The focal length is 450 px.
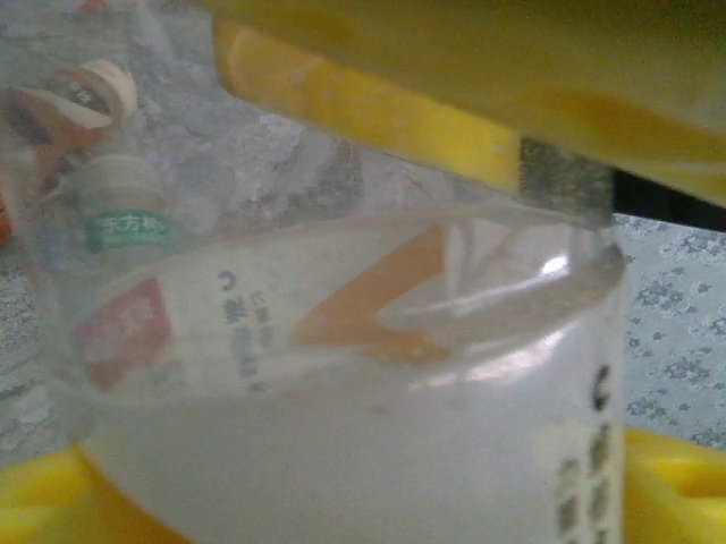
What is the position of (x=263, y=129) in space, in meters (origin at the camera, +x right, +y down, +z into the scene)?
(-0.080, -0.109, 0.340)

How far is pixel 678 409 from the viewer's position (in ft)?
1.99

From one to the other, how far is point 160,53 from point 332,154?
0.15 m

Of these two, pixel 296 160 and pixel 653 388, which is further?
pixel 653 388

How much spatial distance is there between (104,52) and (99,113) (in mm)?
73

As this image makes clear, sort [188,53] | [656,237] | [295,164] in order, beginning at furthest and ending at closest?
[656,237] → [295,164] → [188,53]

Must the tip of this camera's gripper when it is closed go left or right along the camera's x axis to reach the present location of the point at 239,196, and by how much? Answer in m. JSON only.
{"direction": "left", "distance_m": 0.091}

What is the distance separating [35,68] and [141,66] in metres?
0.06

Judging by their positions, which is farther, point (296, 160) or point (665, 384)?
point (665, 384)

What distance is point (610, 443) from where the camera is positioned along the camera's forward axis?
7.4 centimetres

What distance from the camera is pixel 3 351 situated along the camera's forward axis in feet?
0.64

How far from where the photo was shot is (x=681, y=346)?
0.57 metres

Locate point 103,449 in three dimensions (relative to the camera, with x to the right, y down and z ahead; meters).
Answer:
(-0.045, 0.030, 0.075)

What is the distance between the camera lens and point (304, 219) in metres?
0.35

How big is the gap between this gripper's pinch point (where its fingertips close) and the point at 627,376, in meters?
0.66

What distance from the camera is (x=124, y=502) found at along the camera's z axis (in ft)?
0.21

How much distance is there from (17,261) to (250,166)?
0.16 m

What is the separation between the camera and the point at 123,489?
0.06 metres

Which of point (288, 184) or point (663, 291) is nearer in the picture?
point (288, 184)

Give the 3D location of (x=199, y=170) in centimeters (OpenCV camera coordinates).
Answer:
(-11.1, -6.7, 29.0)

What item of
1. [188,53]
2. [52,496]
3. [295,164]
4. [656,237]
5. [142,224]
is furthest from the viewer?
[656,237]

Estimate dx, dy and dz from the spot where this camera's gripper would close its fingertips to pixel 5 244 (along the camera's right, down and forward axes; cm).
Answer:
(-16.9, -4.8, 11.0)

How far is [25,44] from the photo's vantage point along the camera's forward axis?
22.9cm

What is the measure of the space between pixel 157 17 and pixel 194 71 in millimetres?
39

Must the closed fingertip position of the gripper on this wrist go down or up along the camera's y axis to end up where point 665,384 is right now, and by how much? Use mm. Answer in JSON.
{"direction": "down", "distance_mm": 118}

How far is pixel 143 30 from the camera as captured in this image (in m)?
0.28

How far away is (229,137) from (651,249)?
50.5cm
